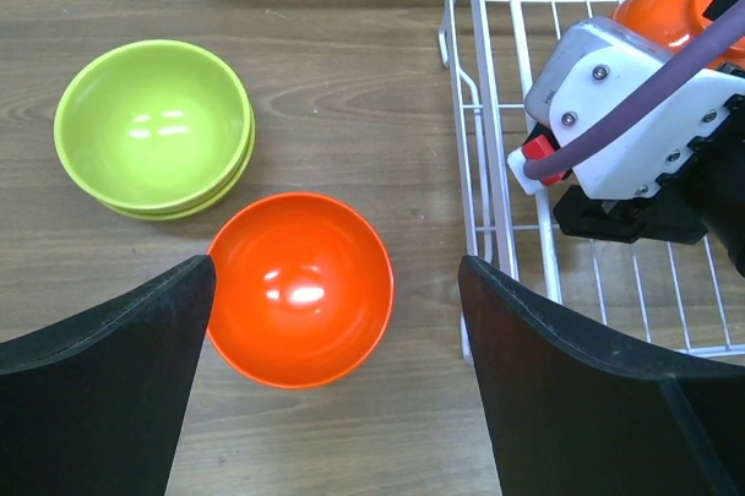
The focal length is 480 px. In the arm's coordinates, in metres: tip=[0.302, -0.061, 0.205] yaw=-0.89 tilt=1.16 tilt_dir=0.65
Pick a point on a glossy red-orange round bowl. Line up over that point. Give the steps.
Glossy red-orange round bowl: pixel (305, 276)
Spot straight below the gripper: (327, 309)
Error right in the image: about -0.014 m
Error up in the image: about 0.021 m
Image right, in the arm's axes = (cos(yaw), sin(yaw)) = (cos(-0.89), sin(-0.89)) = (0.629, -0.777)
Image up, in the arm's axes = (-sin(yaw), cos(yaw)) = (0.777, 0.629)
Move = error right * image right + error up * image up = -0.014 * (0.629, -0.777) + 0.021 * (0.777, 0.629) = (0.008, 0.024) m
New position = tip + move = (0.302, -0.061) + (0.008, 0.024) = (0.310, -0.037) m
Distance to move = sqrt(0.008^2 + 0.024^2) = 0.025 m
Lined up to begin with (within 0.02 m)? 0.025 >= 0.02, so no
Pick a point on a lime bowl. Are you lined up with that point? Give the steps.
Lime bowl: pixel (152, 123)
Spot straight below the gripper: (327, 309)
Error right in the image: about -0.118 m
Error up in the image: about 0.117 m
Image right, in the arm's axes = (cos(yaw), sin(yaw)) = (cos(-0.89), sin(-0.89)) = (0.629, -0.777)
Image up, in the arm's axes = (-sin(yaw), cos(yaw)) = (0.777, 0.629)
Move = error right * image right + error up * image up = -0.118 * (0.629, -0.777) + 0.117 * (0.777, 0.629) = (0.017, 0.165) m
New position = tip + move = (0.302, -0.061) + (0.017, 0.165) = (0.319, 0.104) m
Distance to move = sqrt(0.017^2 + 0.165^2) = 0.166 m
Lined up (within 0.02 m)? 0.166 >= 0.02, so no
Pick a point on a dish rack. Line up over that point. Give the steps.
Dish rack: pixel (675, 296)
Spot straight below the gripper: (327, 309)
Error right in the image: about 0.255 m
Error up in the image: about 0.011 m
Image right, in the arm's axes = (cos(yaw), sin(yaw)) = (cos(-0.89), sin(-0.89)) = (0.629, -0.777)
Image up, in the arm's axes = (-sin(yaw), cos(yaw)) = (0.777, 0.629)
Move = error right * image right + error up * image up = 0.255 * (0.629, -0.777) + 0.011 * (0.777, 0.629) = (0.169, -0.191) m
New position = tip + move = (0.302, -0.061) + (0.169, -0.191) = (0.471, -0.252) m
Distance to move = sqrt(0.169^2 + (-0.191)^2) = 0.255 m
Lined up to begin with (within 0.02 m)? 0.255 >= 0.02, so no
